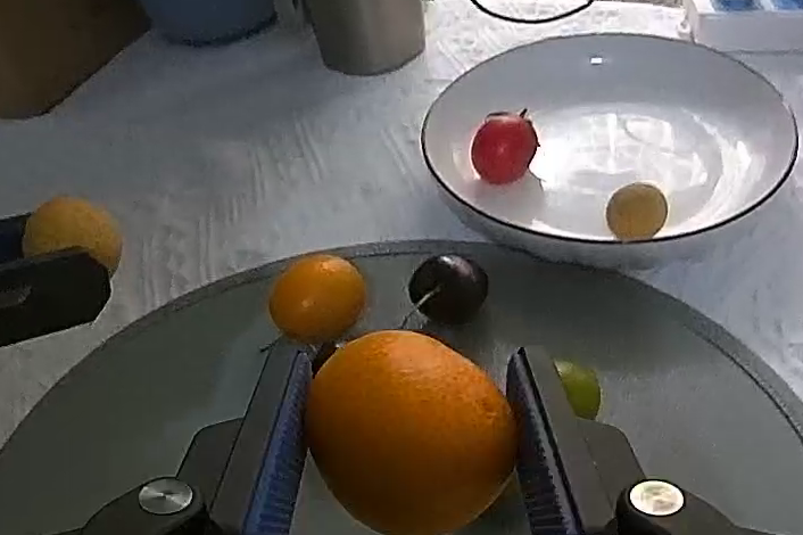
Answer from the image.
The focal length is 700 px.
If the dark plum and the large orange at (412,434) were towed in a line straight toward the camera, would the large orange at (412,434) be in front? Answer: yes
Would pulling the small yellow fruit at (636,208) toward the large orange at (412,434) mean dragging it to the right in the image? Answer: no
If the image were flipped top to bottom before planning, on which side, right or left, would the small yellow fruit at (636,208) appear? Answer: right
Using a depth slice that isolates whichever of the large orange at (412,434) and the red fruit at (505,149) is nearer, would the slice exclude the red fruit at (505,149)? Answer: yes
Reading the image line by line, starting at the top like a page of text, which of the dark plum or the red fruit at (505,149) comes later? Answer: the dark plum
